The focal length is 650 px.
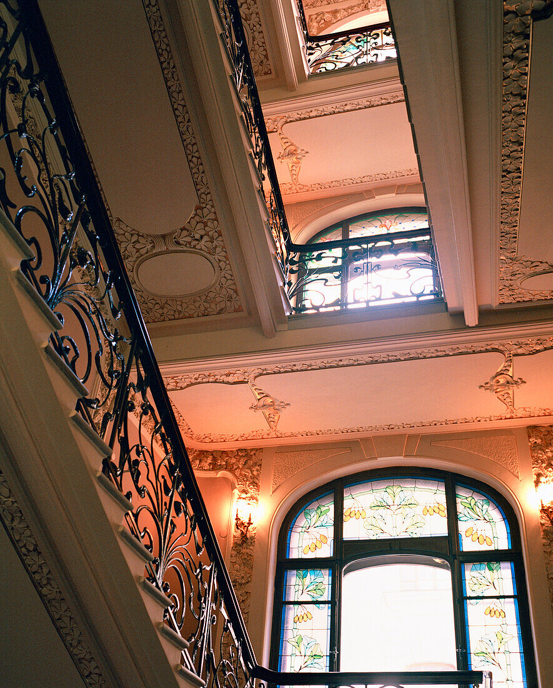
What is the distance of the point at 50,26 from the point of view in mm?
5555

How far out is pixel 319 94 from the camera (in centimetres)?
828

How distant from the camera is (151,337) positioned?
691cm

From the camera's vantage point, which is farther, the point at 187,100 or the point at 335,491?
the point at 335,491

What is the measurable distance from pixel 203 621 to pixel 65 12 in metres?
4.92

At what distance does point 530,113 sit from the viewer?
13.7ft

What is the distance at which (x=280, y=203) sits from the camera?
23.3ft

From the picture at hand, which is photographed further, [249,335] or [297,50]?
[297,50]

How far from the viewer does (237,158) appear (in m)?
5.89

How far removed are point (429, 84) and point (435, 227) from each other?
1.42 m

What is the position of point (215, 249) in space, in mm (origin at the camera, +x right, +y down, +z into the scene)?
(-594, -919, 6316)

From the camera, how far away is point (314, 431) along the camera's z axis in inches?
314

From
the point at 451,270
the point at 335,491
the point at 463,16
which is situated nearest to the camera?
the point at 463,16

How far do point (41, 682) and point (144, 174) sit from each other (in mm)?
4225

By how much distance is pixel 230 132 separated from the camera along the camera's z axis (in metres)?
5.79

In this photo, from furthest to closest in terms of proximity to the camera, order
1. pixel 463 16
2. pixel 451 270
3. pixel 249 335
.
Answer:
pixel 249 335
pixel 451 270
pixel 463 16

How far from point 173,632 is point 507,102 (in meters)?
3.71

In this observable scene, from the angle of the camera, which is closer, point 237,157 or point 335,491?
point 237,157

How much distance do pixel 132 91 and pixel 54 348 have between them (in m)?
3.68

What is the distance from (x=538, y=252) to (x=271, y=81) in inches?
185

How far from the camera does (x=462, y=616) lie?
6617 millimetres

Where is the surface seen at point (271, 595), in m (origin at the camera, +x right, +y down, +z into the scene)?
(-0.06, 2.81, 7.27)

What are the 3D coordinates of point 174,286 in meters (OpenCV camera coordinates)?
(-1.04, -0.59, 6.64)
